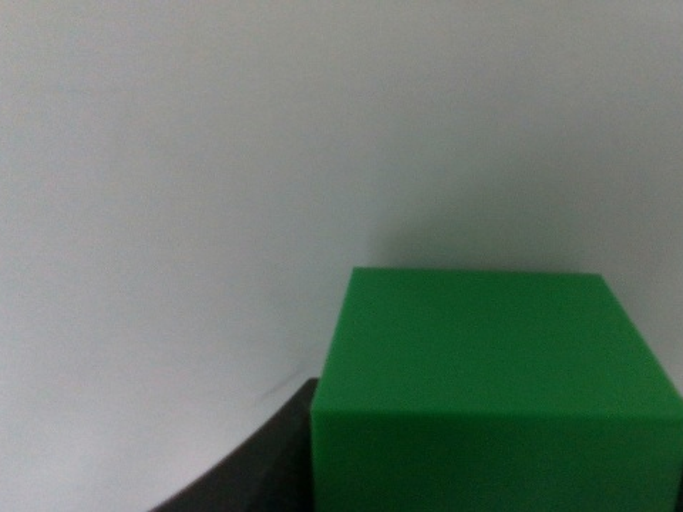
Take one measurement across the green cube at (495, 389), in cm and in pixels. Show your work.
Actual size ≈ 5.1 cm
Opposite edges: (316, 389), (676, 389)
Apparent size = 676 − 316 = 360 px
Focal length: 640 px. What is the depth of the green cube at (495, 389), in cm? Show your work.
Depth = focal length × actual size / apparent size = 640 × 5.1 / 360 = 9.1 cm
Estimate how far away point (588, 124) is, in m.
0.121
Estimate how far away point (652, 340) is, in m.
0.138
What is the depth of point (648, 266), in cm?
13.2
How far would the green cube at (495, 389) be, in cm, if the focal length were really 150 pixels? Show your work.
Depth = focal length × actual size / apparent size = 150 × 5.1 / 360 = 2.1 cm
